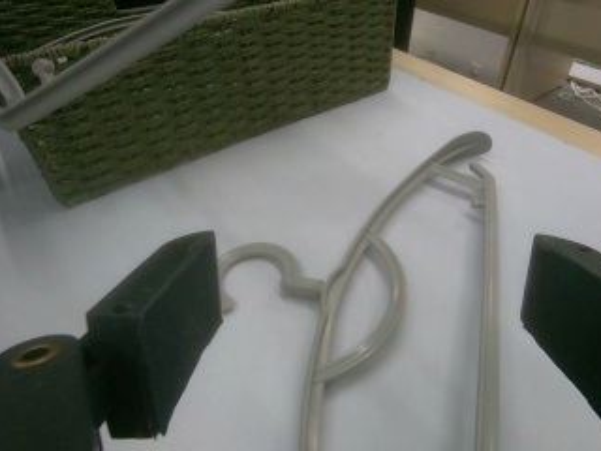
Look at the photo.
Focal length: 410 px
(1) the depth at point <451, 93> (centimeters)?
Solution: 48.6
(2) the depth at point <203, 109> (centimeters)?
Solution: 37.5
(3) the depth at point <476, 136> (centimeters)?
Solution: 36.7
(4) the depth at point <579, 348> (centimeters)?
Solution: 7.8
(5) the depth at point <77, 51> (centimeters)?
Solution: 29.4
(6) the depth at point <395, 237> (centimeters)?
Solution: 30.8
